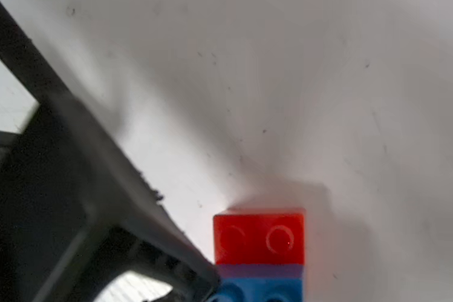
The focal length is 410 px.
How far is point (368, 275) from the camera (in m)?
0.151
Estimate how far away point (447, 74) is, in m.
0.142
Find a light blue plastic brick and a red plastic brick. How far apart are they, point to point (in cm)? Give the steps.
Light blue plastic brick: pixel (259, 290), depth ≈ 12.3 cm
Red plastic brick: pixel (250, 236), depth ≈ 13.3 cm
Difference in the image plane ≈ 1.4 cm
Depth difference = 13.3 - 12.3 = 1.0 cm
Distance = sqrt(difference in the image plane^2 + depth difference^2) = sqrt(1.4^2 + 1.0^2) = 1.7 cm
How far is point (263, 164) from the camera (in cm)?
15.2
